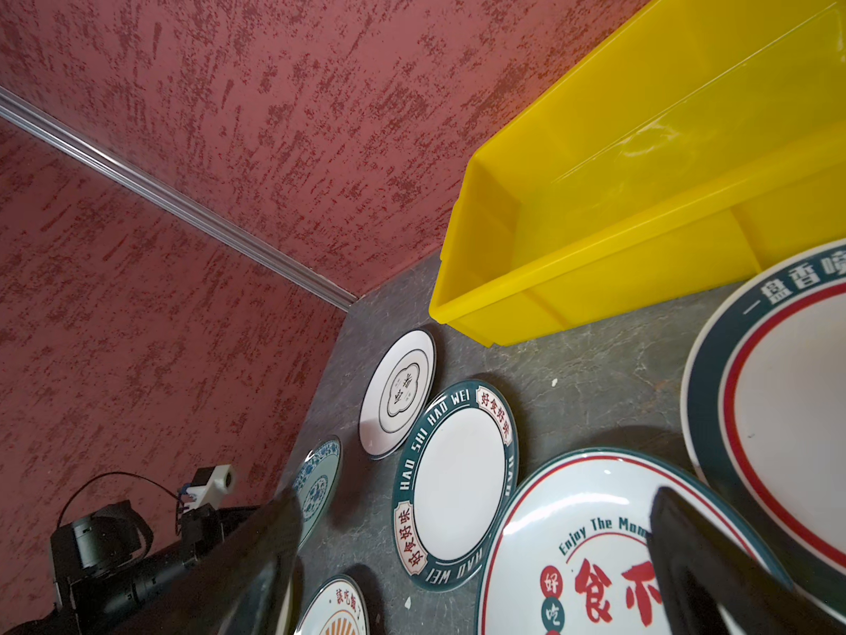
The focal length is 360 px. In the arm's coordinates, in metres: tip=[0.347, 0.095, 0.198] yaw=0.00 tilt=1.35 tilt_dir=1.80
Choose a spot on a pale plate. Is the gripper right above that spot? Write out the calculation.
Pale plate: at (833, 391)
Going straight down, the gripper lands at: (720, 605)
Offset right in the picture ≈ 0.093 m
Offset up in the picture ≈ 0.076 m
Picture right, in the arm's axes = (cos(yaw), sin(yaw)) = (cos(0.00), sin(0.00)) = (1.000, 0.000)
Picture up, in the arm's axes = (-sin(yaw), cos(yaw)) = (0.000, 1.000)
Move = offset right × picture right + offset up × picture up = 0.093 × (1.000, 0.000) + 0.076 × (0.000, 1.000) = (0.093, 0.076) m
Target = tip + move = (0.347, 0.095) + (0.093, 0.076) = (0.440, 0.171) m
Length of the move = √(0.093² + 0.076²) = 0.120 m
Lined up (within 0.02 m)? 0.120 ≥ 0.02, so no
